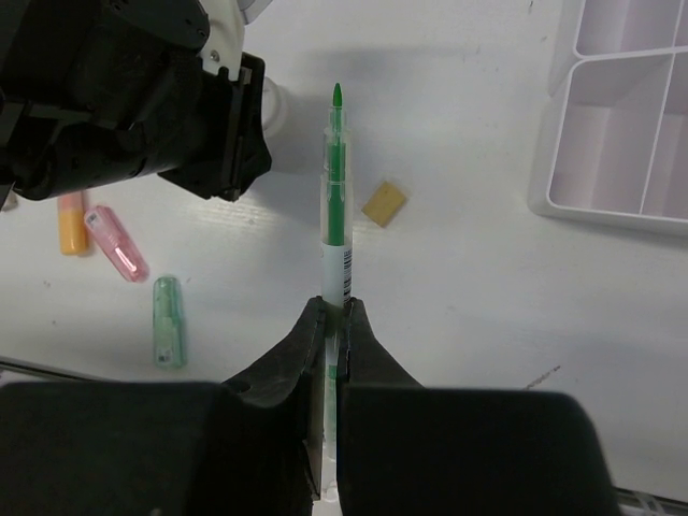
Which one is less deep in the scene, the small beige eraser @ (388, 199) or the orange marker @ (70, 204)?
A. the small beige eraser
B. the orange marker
A
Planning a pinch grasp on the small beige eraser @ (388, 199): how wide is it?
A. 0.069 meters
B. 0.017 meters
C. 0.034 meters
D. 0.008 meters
C
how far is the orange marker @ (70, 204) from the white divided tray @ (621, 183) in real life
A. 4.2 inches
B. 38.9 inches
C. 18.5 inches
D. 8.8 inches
C
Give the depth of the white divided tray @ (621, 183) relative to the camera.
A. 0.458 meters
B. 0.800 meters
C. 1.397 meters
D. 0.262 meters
D
